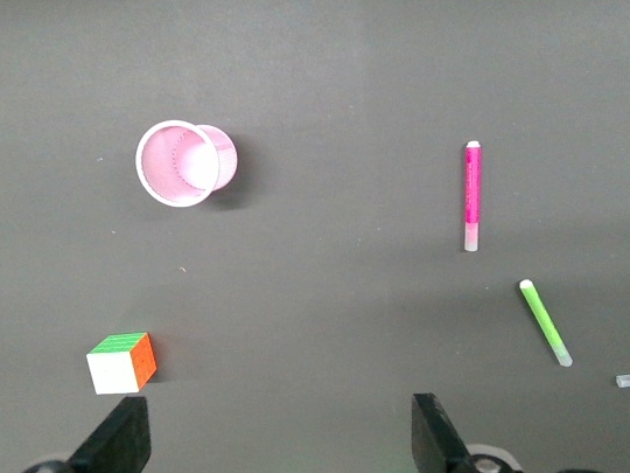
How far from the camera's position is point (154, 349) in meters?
0.644

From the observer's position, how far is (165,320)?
632mm

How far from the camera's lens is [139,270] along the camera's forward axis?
0.617 m

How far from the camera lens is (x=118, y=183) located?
59.1 centimetres

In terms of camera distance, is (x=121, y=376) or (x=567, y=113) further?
(x=121, y=376)

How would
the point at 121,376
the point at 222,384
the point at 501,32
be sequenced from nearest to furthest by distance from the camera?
the point at 501,32
the point at 121,376
the point at 222,384

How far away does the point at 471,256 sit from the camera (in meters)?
0.575

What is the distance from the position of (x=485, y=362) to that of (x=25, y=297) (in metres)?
0.657

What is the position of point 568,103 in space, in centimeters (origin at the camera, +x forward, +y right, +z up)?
(52.4, 29.1, 15.2)

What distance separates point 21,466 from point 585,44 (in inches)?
39.29

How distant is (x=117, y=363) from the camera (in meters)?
0.585

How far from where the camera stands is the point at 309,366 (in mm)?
630

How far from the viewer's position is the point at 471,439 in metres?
0.638

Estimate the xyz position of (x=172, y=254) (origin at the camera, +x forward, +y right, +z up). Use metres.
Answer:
(0.608, -0.193, -0.024)

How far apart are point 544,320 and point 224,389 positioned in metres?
0.448

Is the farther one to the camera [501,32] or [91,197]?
[91,197]

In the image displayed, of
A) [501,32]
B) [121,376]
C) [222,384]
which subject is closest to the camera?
[501,32]

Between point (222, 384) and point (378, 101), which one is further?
point (222, 384)

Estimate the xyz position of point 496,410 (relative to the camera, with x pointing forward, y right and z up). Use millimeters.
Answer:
(624, 254, -244)

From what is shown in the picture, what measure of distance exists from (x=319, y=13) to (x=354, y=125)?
5.16 inches

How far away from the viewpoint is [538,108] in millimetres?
528

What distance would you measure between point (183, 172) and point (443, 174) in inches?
12.77

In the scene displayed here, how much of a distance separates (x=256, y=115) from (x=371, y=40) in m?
0.160
